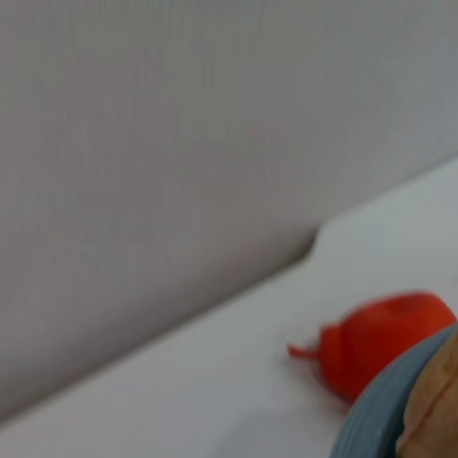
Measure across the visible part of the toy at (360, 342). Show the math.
Real size ≈ 8.2 cm
Edges: (318, 376), (425, 292)
Size in pixels = √((425 - 318)² + (376 - 292)²) = 136 px
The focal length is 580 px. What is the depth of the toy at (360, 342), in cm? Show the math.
Depth = focal length × real size / size in pixels = 580 × 8.2 / 136 = 35.0 cm
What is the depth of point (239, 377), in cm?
36.6
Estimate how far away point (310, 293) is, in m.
0.42
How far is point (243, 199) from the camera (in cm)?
39.3
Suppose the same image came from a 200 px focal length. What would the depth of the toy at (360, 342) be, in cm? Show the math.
Depth = focal length × real size / size in pixels = 200 × 8.2 / 136 = 12.1 cm
